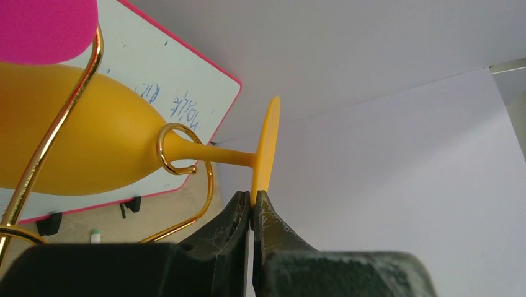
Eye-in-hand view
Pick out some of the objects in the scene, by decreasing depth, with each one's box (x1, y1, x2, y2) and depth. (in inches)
1. black clip: [120, 196, 141, 218], 19.6 in
2. whiteboard with pink frame: [20, 0, 241, 223], 17.3 in
3. black clip: [36, 212, 63, 236], 13.9 in

